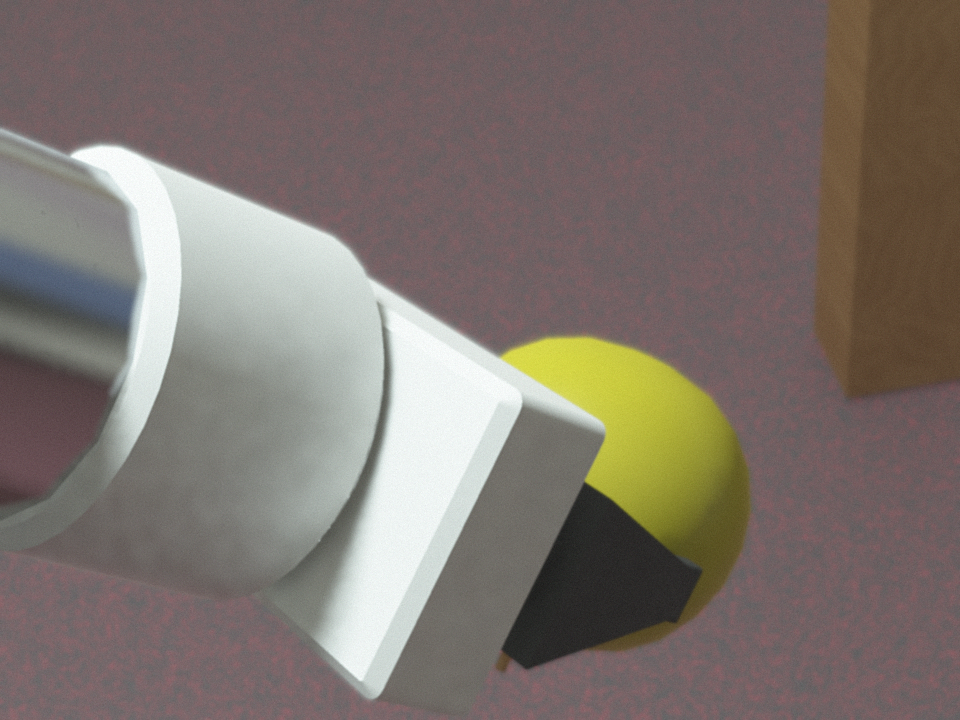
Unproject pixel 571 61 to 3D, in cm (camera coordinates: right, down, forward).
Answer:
(9.9, -32.3, 217.4)

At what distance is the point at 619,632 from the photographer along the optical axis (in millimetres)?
355

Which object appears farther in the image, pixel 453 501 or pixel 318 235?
pixel 318 235

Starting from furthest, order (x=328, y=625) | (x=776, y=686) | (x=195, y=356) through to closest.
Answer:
1. (x=776, y=686)
2. (x=328, y=625)
3. (x=195, y=356)

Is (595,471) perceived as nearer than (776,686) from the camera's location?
Yes

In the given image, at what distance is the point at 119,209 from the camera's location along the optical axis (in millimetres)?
302

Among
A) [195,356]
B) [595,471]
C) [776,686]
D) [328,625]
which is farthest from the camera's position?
[776,686]

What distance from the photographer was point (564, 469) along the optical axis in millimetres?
318

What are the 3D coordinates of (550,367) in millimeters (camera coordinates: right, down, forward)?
(13, 1, 385)

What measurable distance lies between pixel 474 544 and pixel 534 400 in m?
0.024

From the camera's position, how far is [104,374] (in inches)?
11.51

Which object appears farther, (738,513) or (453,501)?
(738,513)

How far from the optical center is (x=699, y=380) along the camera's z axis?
176.0cm

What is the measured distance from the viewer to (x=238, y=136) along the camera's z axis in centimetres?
210.9

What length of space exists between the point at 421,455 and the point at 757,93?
1832 millimetres

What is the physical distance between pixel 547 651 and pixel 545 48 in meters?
1.906

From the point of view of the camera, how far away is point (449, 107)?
212.2cm

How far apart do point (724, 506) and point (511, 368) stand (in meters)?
0.067

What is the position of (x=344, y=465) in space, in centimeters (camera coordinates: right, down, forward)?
(-2.2, 1.7, 31.9)

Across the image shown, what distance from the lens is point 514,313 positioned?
6.070 feet

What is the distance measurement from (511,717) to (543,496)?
47.05 inches

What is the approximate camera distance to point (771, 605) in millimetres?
1553

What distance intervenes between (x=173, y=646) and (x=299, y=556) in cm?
127.3
